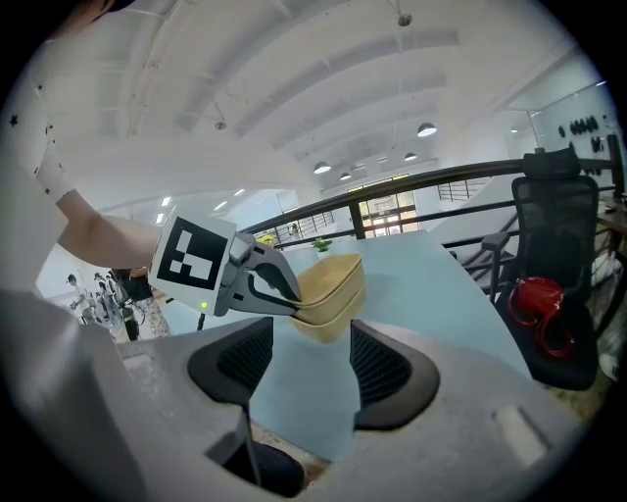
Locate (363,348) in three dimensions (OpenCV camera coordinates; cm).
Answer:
(2.9, 5.5, 6.8)

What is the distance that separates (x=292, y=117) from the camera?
10.618 ft

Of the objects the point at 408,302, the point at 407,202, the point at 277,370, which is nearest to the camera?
the point at 277,370

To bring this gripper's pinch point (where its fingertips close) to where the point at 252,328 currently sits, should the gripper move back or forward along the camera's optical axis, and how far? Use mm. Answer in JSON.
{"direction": "back", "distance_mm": 32}

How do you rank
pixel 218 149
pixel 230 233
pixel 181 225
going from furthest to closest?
pixel 218 149 > pixel 230 233 > pixel 181 225

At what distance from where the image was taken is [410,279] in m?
0.31

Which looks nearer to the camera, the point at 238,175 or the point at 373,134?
the point at 238,175

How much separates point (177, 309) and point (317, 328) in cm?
73.1

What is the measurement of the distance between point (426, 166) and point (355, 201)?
6598 mm

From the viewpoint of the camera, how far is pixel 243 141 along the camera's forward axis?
3518 millimetres

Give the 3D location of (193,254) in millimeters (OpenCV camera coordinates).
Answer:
(-100, 6, 107)

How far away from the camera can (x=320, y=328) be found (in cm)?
20.7

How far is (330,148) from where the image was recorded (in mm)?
4898

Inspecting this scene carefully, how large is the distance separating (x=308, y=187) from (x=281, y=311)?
667.7 centimetres

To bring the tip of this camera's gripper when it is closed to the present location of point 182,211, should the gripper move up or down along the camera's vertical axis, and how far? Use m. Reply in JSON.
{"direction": "up", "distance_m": 0.083}

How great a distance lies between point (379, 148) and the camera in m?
4.80

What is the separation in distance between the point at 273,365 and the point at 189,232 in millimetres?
233

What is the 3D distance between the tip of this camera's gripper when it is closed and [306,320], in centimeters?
12.4

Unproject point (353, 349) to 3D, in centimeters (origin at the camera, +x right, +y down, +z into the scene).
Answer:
(2.7, 6.4, 7.9)

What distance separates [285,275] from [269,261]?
31mm

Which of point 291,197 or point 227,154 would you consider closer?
point 227,154

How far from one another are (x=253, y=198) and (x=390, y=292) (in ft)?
21.31

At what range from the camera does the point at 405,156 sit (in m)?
4.76

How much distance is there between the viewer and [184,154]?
238.6 cm

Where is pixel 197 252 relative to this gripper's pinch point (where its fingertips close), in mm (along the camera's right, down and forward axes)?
(-91, -48, 4)

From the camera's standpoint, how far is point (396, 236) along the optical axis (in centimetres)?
64.4

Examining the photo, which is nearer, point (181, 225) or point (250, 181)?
point (181, 225)
